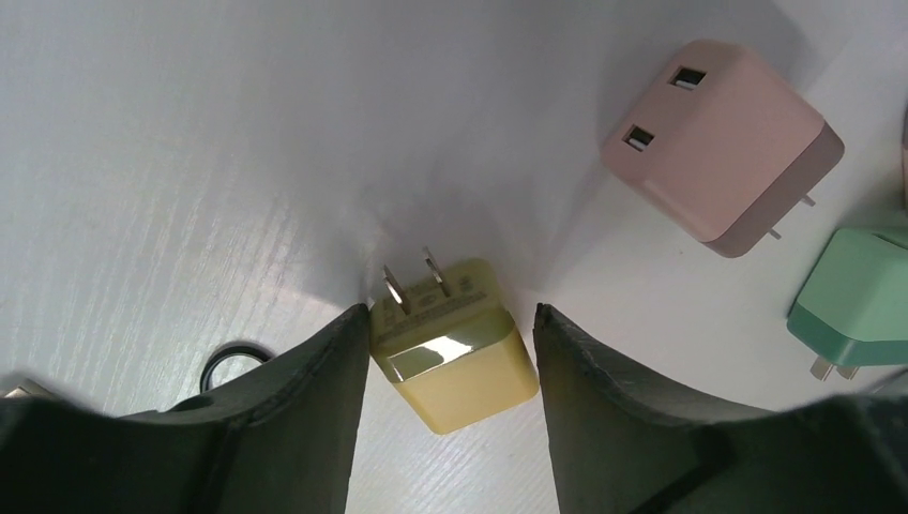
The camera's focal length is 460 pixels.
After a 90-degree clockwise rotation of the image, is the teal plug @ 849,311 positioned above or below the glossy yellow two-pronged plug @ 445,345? below
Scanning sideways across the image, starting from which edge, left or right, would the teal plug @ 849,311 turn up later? left
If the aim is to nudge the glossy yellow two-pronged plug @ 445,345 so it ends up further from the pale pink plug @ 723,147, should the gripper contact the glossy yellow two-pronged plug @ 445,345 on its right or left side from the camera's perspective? right
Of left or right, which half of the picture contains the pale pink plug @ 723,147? right
